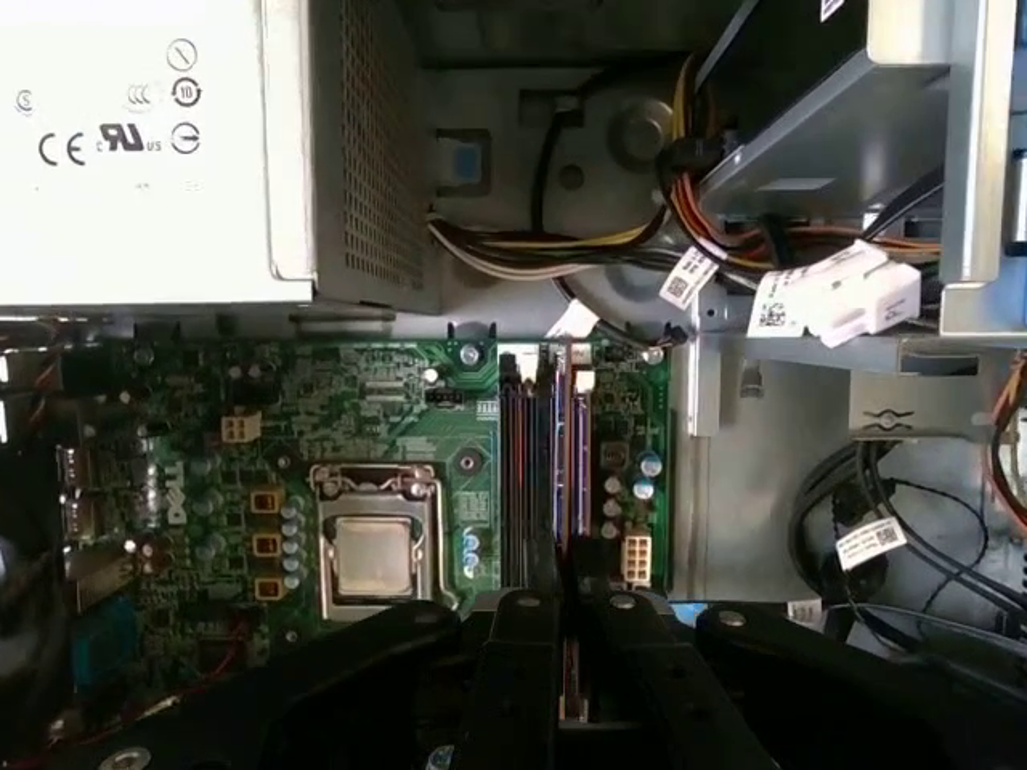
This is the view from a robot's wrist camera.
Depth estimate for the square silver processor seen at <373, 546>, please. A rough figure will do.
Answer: 26 cm.
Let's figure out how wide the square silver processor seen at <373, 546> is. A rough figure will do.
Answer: 3 cm.
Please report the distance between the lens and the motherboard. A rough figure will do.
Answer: 25 cm.
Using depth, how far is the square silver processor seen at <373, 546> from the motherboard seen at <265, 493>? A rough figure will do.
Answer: 5 cm.
